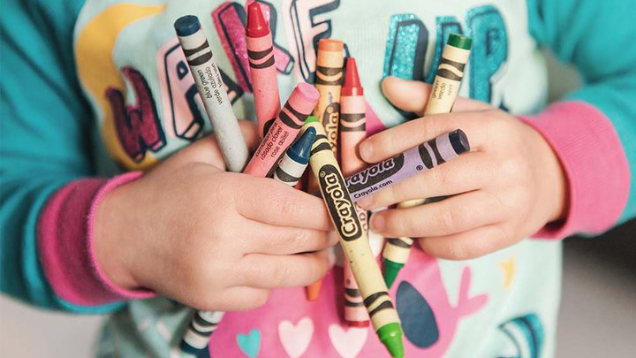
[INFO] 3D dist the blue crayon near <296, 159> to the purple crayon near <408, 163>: 3.9cm
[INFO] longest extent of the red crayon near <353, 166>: 9.9cm
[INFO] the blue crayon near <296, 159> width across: 0.8cm
